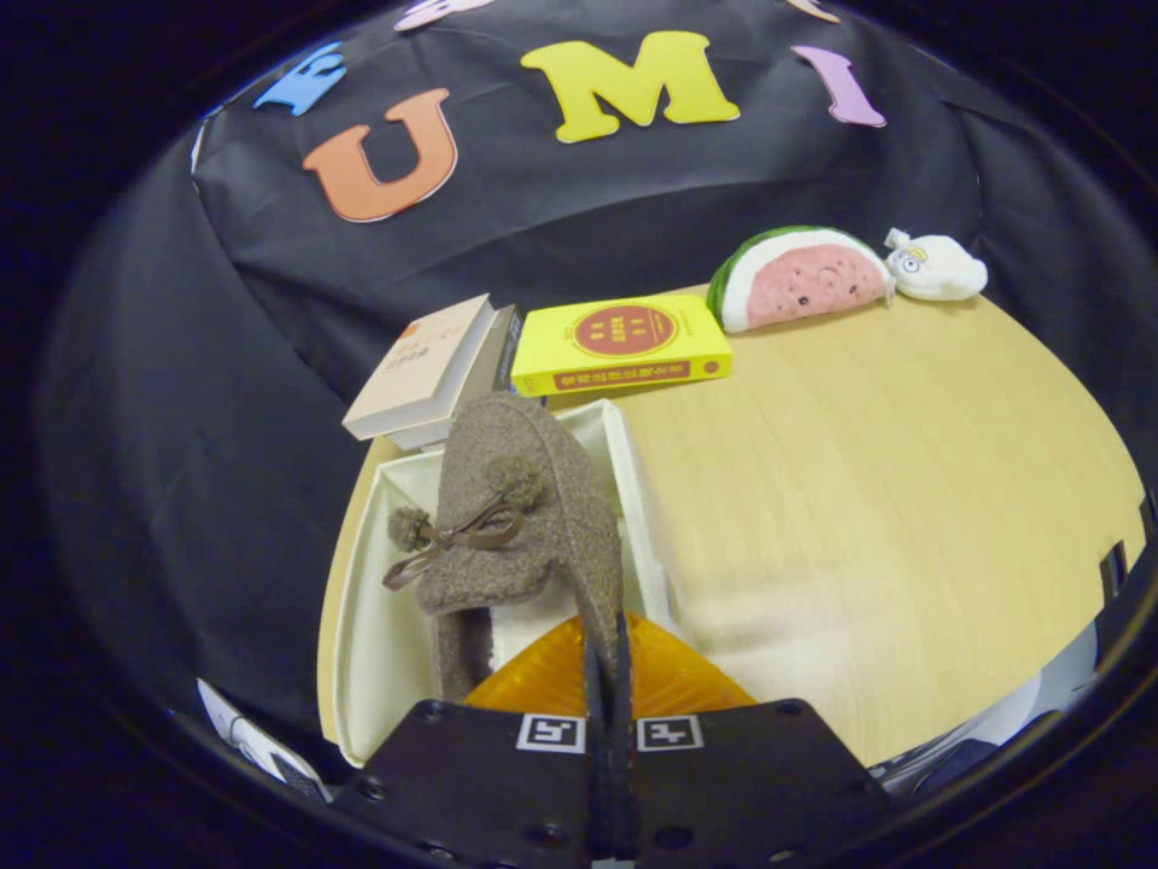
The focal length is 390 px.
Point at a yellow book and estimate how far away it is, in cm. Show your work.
Location: (624, 342)
Endpoints: (516, 353), (723, 333)
Apparent size = √((723 − 516)² + (353 − 333)²) = 208 px
True size ≈ 26.3 cm
Distance = focal length × true size / apparent size = 390 × 26.3 / 208 = 49.3 cm
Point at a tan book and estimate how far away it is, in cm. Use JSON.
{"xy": [409, 394], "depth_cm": 40.0}
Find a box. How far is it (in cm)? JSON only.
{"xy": [382, 655], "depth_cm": 17.2}
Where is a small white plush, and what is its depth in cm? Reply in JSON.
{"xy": [913, 263], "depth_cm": 43.5}
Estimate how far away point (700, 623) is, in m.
0.262
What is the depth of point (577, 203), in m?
0.591
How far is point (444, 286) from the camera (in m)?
0.673
